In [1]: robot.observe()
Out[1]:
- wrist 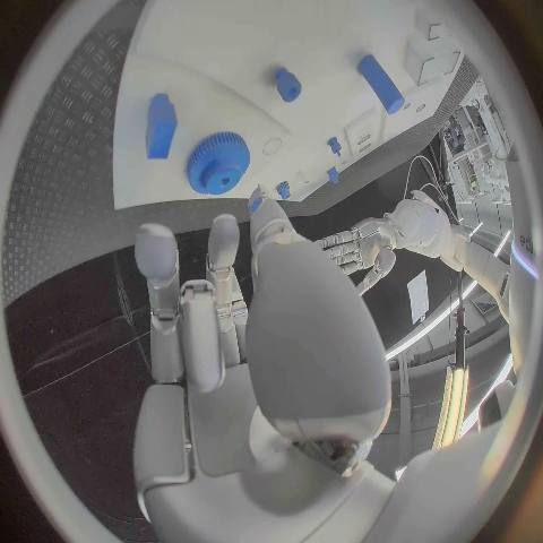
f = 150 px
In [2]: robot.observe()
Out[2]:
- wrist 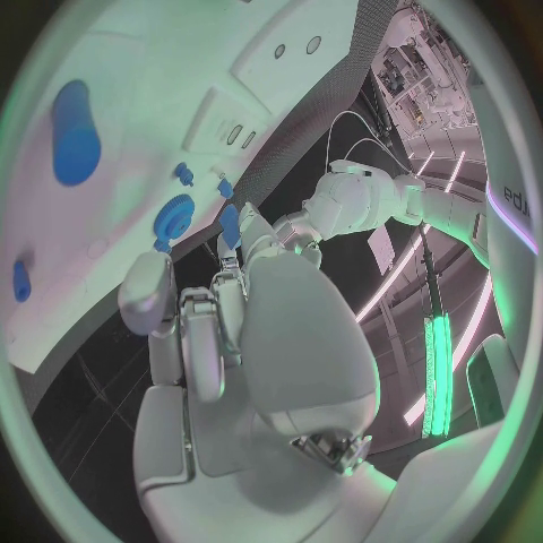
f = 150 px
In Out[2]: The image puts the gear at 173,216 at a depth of 159 mm.
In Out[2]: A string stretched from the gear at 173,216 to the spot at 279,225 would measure 159 mm.
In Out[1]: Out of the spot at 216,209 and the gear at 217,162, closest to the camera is the gear at 217,162.
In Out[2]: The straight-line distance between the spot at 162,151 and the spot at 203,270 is 856 mm.
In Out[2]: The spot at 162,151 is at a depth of 91 mm.
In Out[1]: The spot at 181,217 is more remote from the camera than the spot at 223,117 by 97 mm.
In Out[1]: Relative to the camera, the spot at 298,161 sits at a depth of 197 mm.
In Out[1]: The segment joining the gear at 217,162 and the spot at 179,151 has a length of 33 mm.
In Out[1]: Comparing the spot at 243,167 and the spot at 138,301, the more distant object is the spot at 138,301.
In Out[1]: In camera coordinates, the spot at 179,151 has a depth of 93 mm.
